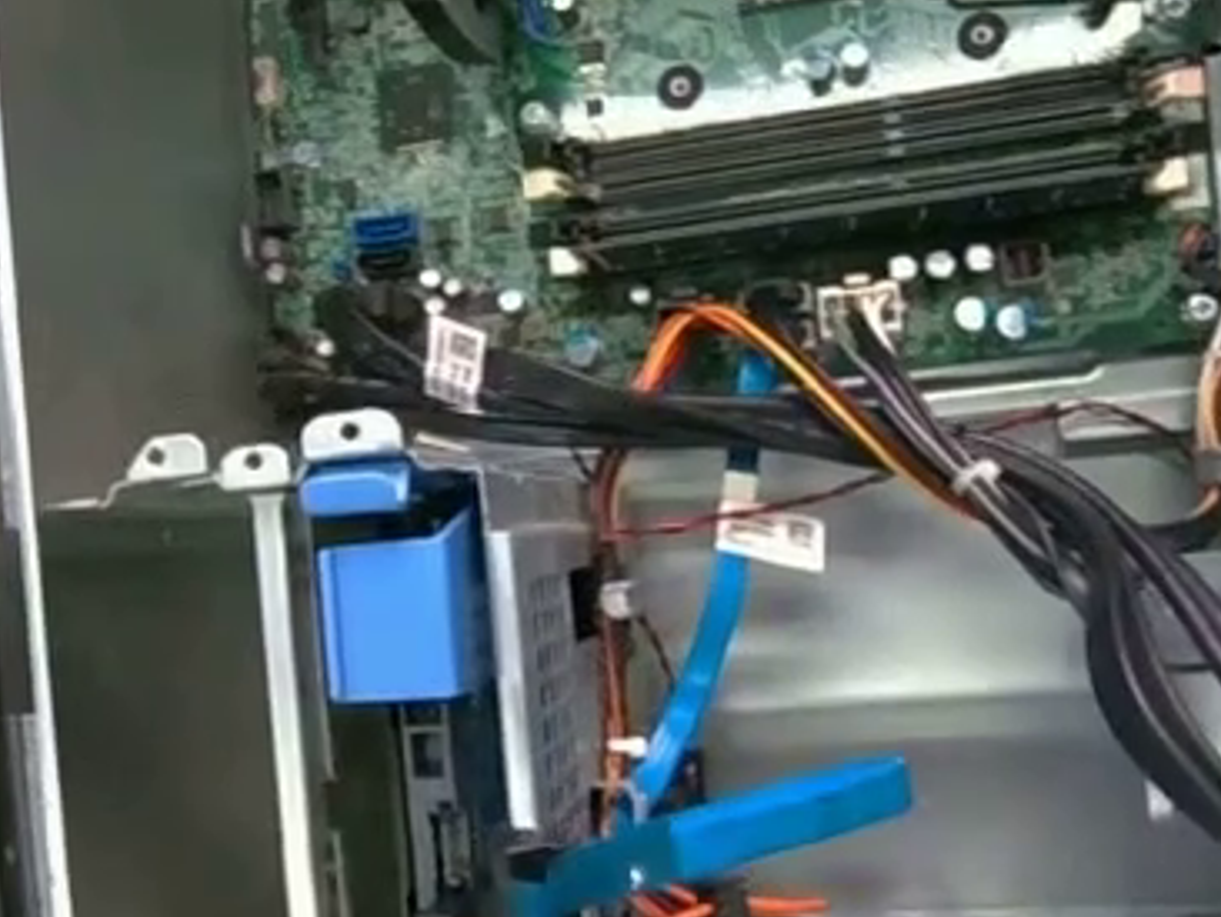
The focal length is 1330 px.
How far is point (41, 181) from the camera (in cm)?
26.0
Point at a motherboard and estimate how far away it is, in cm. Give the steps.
Pixel: (645, 15)
Endpoints: (251, 50), (1202, 50)
Apparent span = 1202 - 251 = 951 px
True span ≈ 24.7 cm
Distance from the camera = focal length · true span / apparent span = 1330 · 24.7 / 951 = 34.5 cm
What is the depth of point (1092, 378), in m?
0.327
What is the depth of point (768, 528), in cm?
29.8
